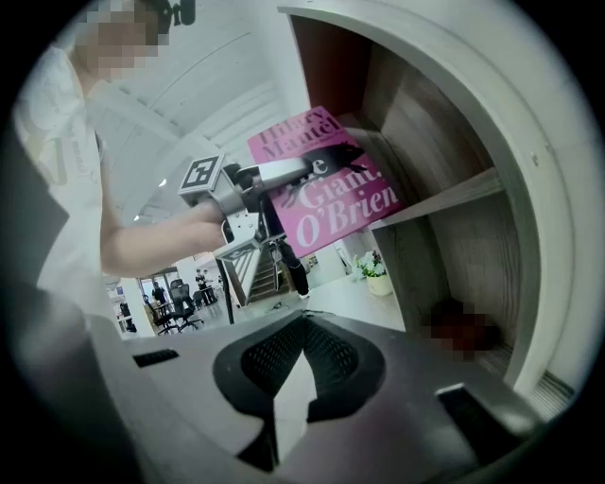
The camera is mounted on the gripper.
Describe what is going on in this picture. A person in a white top is using a hand-held gripper to hold a pink book beside a wooden shelf unit. Another gripper's dark jaws are in the foreground, and a potted plant sits on a white surface behind. Office chairs and a staircase can be seen in the background of a bright room.
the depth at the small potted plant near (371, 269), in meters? 0.477 m
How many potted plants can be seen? One
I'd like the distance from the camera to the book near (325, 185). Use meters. 0.187 m
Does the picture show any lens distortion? Yes, it has a strong fisheye curve with dark, rounded corners.
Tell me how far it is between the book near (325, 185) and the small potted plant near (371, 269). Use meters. 0.406 m
